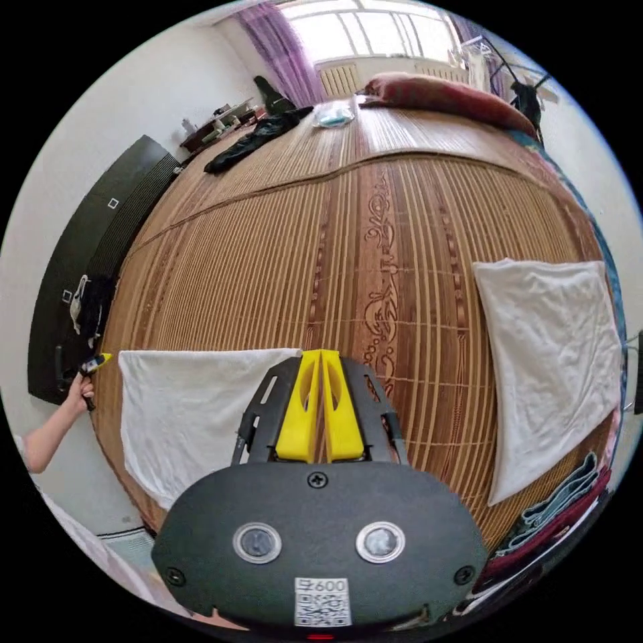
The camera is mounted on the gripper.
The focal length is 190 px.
Comparing point [315, 489] with point [415, 424], the object at greater depth is point [415, 424].
The z-distance from the camera to point [414, 422] is 169 mm.
Point [459, 430] sits 152 mm from the camera.
The depth at point [400, 392] is 181 mm.
